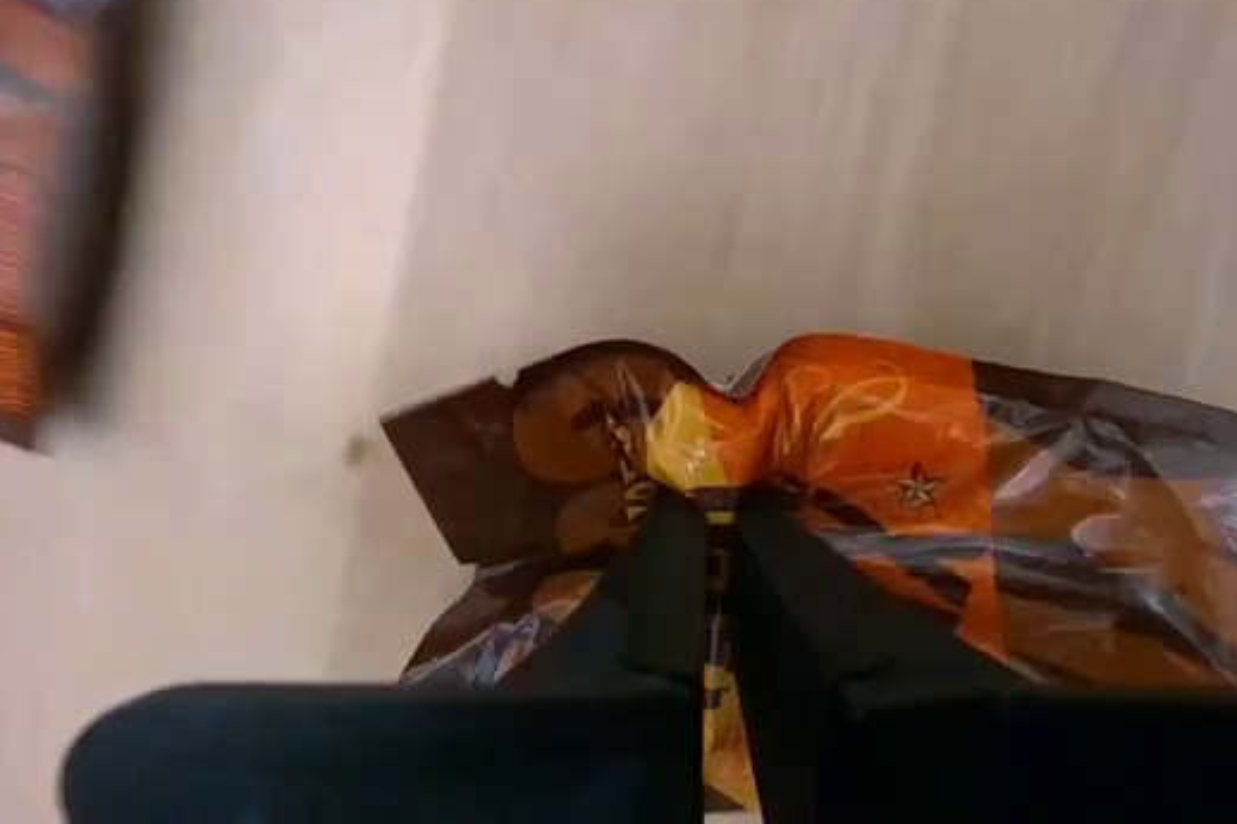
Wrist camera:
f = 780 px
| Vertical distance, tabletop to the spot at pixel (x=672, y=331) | 0 mm |
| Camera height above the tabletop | 118 mm |
